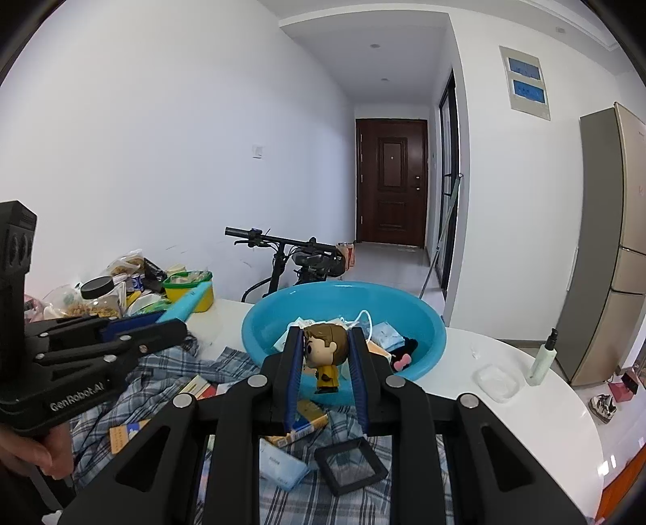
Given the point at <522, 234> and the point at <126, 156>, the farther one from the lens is the point at <522, 234>.
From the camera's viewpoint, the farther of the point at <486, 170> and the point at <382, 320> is the point at <486, 170>.
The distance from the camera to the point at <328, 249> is 44 in.
